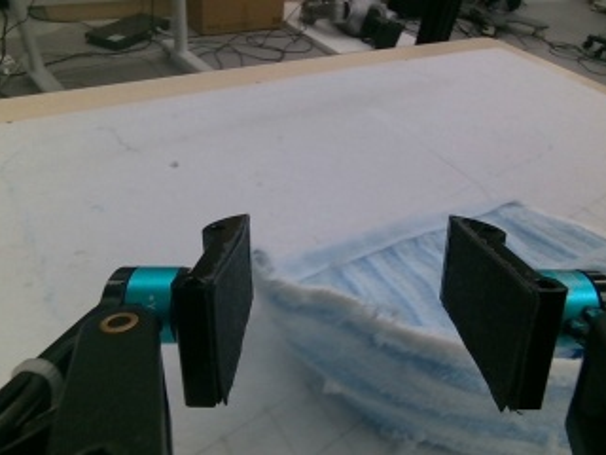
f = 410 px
<question>Does the gap between the lens and pixel <391, 167> exceed 20 centimeters?</question>
<answer>Yep.</answer>
<question>distance from camera to pixel <141, 152> in centimetres?</question>
<answer>Depth: 27.7 centimeters.</answer>
<question>What is the Euclidean distance between pixel <188, 304> and pixel <391, 167> in centimetres?</question>
<answer>Close to 25.5 centimeters.</answer>
<question>Give the depth of pixel <419, 279> relative to the camera. Measure in centimetres.</question>
<answer>Maybe 22.3 centimeters.</answer>
<question>Is it pixel <0, 406> or pixel <129, 218> that's closer to the camera?</question>
<answer>Closer: pixel <0, 406></answer>
<question>From where this photo was taken, how far away is pixel <188, 304> in centimetres?</question>
<answer>7.1 centimeters or so.</answer>
<question>Camera-to-pixel <476, 283> range in centimetres?</question>
<answer>Its depth is about 8.7 centimeters.</answer>
<question>Between pixel <0, 406> and pixel <141, 152>, what's the distance in centimetres?</question>
<answer>Approximately 24.3 centimeters.</answer>
